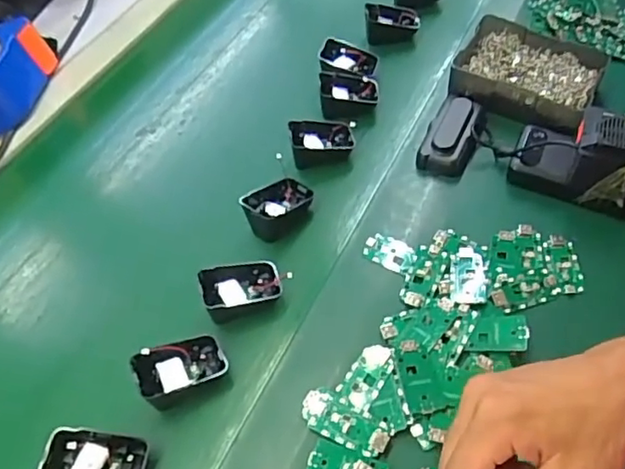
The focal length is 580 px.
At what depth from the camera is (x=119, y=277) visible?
76.7cm

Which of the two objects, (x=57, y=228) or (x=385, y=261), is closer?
(x=385, y=261)

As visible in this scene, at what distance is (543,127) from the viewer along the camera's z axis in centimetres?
61.2

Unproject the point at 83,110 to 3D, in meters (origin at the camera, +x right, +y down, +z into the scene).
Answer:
(-0.293, -0.161, 0.814)

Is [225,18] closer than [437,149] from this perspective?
No

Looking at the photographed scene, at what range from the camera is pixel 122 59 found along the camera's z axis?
2.769ft

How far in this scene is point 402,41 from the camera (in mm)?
759

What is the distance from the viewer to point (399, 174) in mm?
624

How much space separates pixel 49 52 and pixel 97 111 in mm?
86

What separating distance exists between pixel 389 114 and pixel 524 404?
459mm

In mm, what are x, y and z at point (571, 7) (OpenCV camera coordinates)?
(344, -303, 748)

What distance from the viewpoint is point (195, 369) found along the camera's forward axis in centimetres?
50.1

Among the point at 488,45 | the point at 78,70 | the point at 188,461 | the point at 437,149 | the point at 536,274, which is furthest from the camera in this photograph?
the point at 78,70

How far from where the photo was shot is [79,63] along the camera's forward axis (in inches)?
32.14

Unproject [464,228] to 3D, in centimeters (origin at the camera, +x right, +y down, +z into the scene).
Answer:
(15.2, -0.5, 56.3)

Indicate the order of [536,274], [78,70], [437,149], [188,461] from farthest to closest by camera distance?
[78,70], [437,149], [536,274], [188,461]

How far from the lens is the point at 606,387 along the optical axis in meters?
0.282

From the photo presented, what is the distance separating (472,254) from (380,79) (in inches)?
10.72

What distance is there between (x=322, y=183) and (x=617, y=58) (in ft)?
1.371

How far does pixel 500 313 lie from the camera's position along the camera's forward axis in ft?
1.631

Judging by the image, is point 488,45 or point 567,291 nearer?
point 567,291

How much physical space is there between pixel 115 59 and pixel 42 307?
1.148 ft

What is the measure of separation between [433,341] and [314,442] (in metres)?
0.128
